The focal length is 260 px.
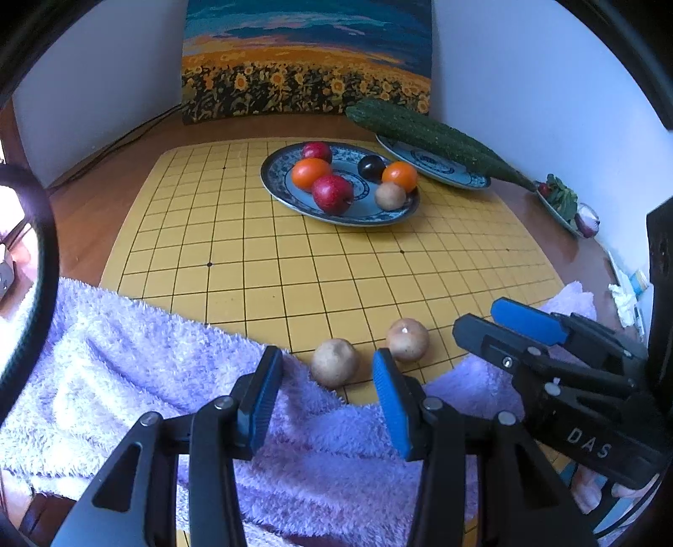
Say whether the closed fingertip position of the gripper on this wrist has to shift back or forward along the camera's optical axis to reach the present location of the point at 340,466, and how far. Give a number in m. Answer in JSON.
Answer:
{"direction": "back", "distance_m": 0.048}

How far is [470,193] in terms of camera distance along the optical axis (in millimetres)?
285

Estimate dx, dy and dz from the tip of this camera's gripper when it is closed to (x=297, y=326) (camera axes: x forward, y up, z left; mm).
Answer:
(14, 12, 15)

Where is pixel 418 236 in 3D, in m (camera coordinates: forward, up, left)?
(0.208, 0.043, -0.080)

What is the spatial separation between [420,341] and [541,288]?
0.197 meters

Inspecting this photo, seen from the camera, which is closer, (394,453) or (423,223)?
(394,453)

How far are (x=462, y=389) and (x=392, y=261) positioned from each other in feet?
0.347

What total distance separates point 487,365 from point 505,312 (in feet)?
0.157

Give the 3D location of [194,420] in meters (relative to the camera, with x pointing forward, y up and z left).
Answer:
(0.067, -0.043, 0.042)

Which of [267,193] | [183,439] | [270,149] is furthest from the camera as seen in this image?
[270,149]

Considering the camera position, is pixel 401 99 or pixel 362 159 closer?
pixel 362 159

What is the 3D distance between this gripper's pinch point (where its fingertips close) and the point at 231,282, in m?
0.074

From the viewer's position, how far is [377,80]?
371 mm

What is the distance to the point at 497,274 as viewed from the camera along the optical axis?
19.8 cm

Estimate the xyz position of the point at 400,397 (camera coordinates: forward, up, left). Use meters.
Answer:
(0.078, -0.037, -0.025)

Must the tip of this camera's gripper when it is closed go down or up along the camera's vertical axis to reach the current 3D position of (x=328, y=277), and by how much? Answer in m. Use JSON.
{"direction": "up", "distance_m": 0.041}

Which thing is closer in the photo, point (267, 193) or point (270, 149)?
point (267, 193)

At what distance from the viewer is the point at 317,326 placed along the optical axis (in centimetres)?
14.6

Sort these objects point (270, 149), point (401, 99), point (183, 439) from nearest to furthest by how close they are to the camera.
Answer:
point (183, 439) → point (270, 149) → point (401, 99)

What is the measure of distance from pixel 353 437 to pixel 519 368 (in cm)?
7.8

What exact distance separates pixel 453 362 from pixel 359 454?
8.8 centimetres

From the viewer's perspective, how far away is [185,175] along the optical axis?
0.222m

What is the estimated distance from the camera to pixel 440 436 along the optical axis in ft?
0.189

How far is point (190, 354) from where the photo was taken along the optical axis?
11.6cm

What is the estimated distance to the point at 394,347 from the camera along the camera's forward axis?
12.6cm

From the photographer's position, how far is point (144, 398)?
9.1 cm

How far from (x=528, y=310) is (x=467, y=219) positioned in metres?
0.149
